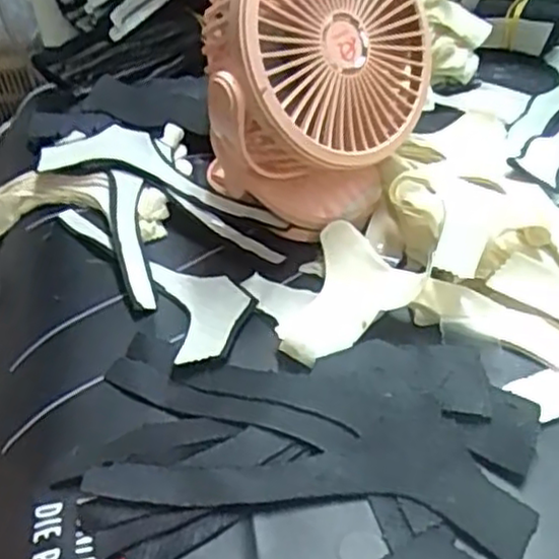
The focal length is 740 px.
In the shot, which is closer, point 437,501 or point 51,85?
point 437,501

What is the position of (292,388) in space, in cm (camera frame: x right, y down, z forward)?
(0.6, 5.3, 35.5)

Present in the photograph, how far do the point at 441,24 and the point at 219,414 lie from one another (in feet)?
1.226

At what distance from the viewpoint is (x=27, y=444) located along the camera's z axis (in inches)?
14.23

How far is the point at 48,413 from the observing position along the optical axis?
0.372m

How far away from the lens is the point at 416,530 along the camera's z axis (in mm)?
300

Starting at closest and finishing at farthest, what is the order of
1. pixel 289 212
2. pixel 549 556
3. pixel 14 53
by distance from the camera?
pixel 549 556, pixel 289 212, pixel 14 53

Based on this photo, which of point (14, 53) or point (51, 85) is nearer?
point (51, 85)

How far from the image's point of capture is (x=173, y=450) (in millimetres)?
332

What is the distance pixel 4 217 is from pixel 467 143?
1.069 ft

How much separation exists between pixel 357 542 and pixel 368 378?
3.19 inches

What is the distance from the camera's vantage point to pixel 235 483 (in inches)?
12.56

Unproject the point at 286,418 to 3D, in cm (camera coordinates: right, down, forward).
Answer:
(0.3, 6.5, 34.1)

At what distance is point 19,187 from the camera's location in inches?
20.45

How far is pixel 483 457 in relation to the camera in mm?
324

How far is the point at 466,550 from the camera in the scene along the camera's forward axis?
294 mm

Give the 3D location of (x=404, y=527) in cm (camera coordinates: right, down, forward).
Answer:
(5.2, 10.4, 30.3)

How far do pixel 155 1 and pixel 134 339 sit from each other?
11.98 inches

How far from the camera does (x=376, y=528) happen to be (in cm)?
30.4

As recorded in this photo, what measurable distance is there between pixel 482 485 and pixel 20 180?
1.218 ft

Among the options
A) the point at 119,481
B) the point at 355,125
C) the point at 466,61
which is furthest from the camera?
the point at 466,61

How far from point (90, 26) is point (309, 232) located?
0.309 metres
